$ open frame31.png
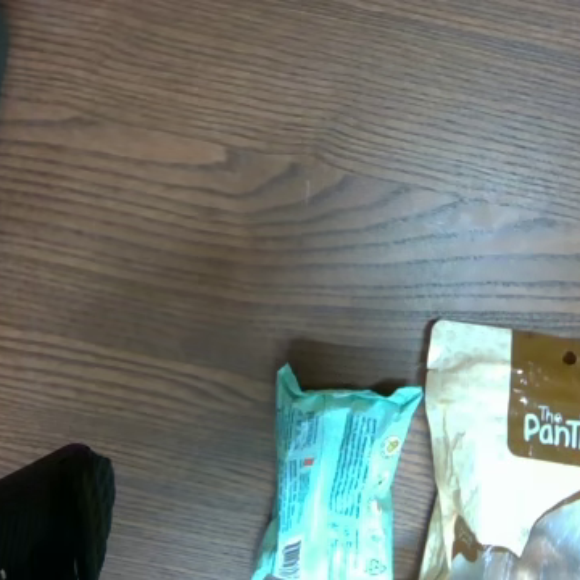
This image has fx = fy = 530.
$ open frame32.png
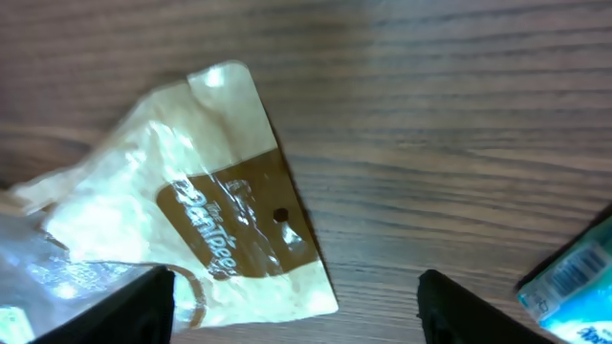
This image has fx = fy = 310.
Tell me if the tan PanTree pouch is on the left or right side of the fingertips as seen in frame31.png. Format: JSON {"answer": "right"}
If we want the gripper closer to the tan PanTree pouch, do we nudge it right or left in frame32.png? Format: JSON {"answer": "left"}
